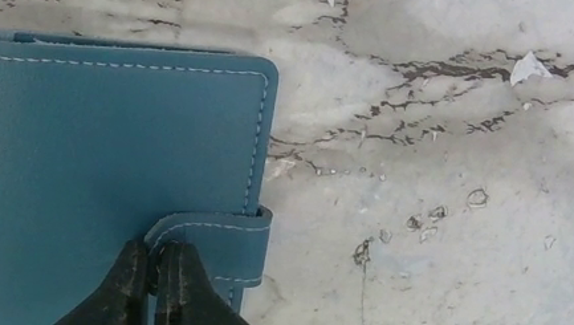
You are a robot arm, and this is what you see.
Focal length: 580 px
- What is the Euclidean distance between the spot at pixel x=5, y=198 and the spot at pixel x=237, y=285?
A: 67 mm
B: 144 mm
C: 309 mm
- A: 67 mm
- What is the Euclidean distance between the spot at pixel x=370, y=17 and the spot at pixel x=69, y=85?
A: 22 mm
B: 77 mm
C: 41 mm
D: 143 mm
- B: 77 mm
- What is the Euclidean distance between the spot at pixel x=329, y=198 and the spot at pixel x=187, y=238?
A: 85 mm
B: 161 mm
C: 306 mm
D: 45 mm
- D: 45 mm
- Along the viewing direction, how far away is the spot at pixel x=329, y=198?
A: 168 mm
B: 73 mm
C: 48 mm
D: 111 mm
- A: 168 mm
